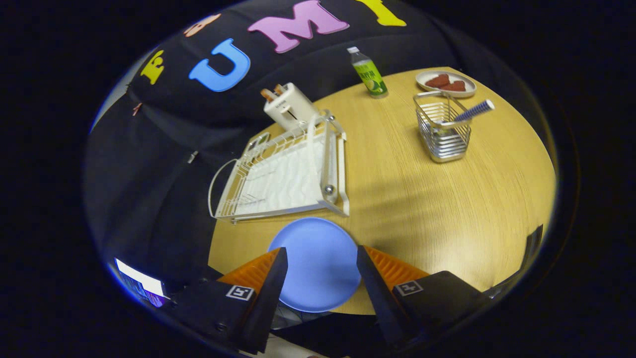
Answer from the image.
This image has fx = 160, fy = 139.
What is the distance between the camera and the spot at x=257, y=299, in centimetres? Roughly is fine. Don't use digits.
Six centimetres.

Checking: how far is the spot at x=290, y=68 from my camera right now, in centimetres? Roughly is fine. Don't use digits.
Fifty-one centimetres.

Find the depth of the spot at x=326, y=110. Report lengths in centimetres. Roughly is fine. Don't use digits.
Thirty-four centimetres.

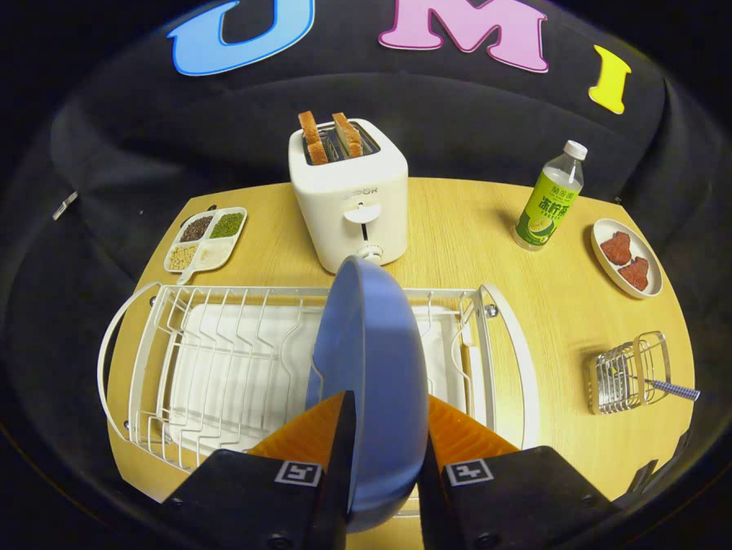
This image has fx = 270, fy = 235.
What is the distance between the camera and the spot at x=277, y=181, in centimetres? Roughly is fine. Don't use digits.
Fifty-five centimetres.

Checking: how far is the spot at x=379, y=164 from my camera right now, in centimetres? Roughly is fine. Don't use digits.
Twenty-four centimetres.

Find the depth of the spot at x=512, y=325. Report lengths in centimetres. Roughly is fine. Don't use digits.
Seventeen centimetres.

